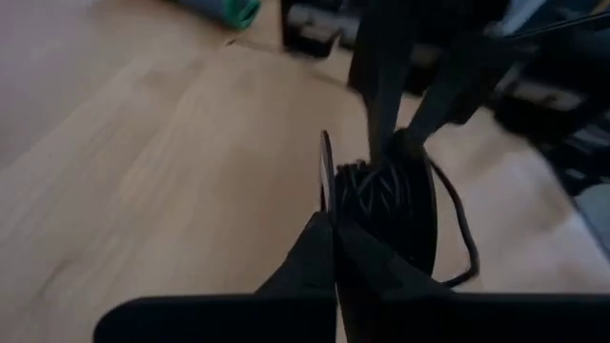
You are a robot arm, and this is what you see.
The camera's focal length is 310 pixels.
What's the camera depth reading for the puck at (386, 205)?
12.8 cm

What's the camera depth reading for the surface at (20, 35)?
19.1 cm

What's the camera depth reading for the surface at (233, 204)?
18.7 cm

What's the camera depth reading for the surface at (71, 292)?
12.5 cm

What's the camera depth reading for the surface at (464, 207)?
30.6 cm

